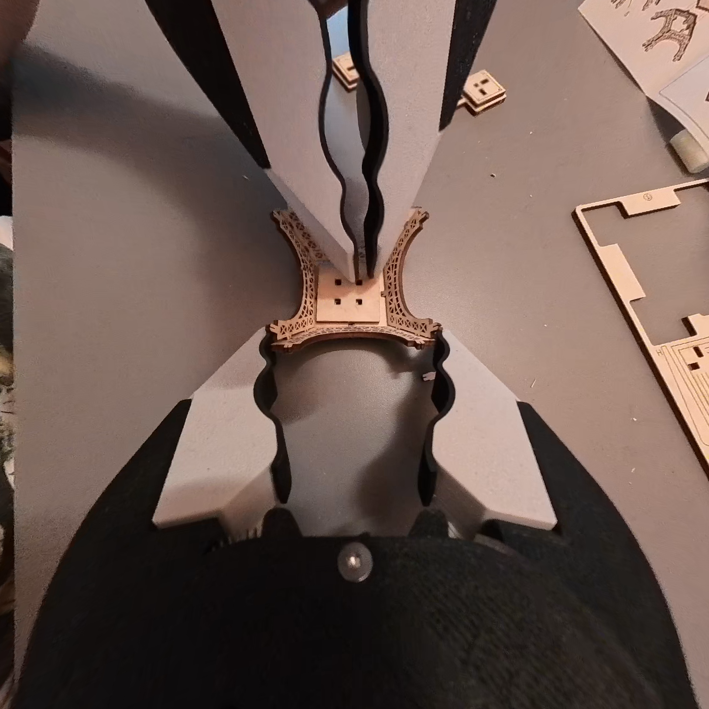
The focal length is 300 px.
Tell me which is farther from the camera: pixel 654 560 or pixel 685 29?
pixel 685 29

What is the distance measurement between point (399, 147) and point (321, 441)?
0.122m

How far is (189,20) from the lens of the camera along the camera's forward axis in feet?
0.233

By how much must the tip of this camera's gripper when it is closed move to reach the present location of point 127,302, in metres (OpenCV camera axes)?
(-0.121, -0.013, 0.005)

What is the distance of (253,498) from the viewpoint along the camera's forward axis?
0.067m

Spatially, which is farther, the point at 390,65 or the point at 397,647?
the point at 390,65

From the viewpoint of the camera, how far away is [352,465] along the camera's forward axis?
13.8 cm

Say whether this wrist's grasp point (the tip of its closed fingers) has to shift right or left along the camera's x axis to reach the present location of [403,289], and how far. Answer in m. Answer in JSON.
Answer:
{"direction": "right", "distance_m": 0.027}

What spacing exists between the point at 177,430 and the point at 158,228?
0.478 ft

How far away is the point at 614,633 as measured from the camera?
4.5 centimetres

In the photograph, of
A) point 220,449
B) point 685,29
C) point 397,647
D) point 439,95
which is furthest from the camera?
point 685,29

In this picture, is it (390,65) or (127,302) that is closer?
(390,65)

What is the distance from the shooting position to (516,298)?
16.0cm

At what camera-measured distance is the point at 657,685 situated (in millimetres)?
41

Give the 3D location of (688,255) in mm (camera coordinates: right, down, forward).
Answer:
(187, -55, 166)

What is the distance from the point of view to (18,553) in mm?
127

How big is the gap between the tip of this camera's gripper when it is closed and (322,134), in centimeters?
8.1

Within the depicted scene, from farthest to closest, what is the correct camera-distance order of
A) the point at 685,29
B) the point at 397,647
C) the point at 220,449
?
the point at 685,29 > the point at 220,449 > the point at 397,647

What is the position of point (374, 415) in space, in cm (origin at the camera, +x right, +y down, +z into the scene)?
(1.0, 2.9, 14.4)

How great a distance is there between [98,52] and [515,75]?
286 millimetres

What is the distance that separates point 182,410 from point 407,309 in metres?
0.102

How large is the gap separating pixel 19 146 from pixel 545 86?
1.112ft

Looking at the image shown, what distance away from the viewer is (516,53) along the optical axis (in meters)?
0.207

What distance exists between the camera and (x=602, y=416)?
0.472 ft

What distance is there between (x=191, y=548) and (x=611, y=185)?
26.1 centimetres

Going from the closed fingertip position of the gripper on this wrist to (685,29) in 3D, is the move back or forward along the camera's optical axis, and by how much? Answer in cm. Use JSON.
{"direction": "forward", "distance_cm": 3.1}

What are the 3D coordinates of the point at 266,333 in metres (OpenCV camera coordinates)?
(-0.036, -0.009, 0.122)
